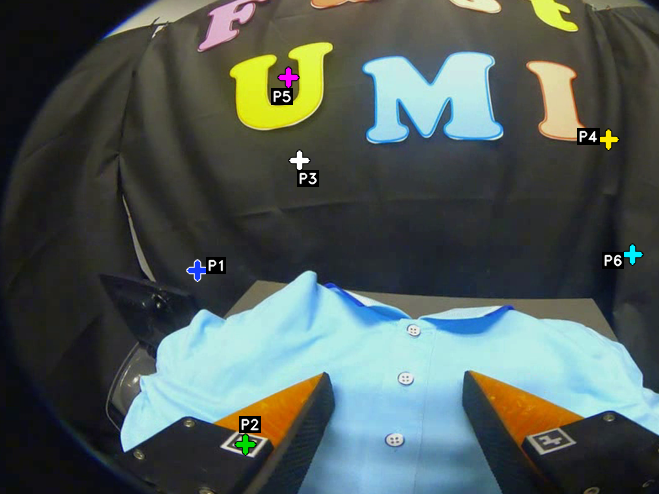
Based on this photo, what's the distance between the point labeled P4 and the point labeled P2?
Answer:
approx. 90.9 cm
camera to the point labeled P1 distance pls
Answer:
approx. 92.0 cm
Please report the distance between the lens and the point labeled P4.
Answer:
approx. 38.3 cm
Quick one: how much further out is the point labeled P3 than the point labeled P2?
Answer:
approx. 68.8 cm
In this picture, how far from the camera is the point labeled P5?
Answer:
approx. 66.3 cm
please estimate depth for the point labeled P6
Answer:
approx. 37.0 cm
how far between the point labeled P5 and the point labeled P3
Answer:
approx. 30.6 cm
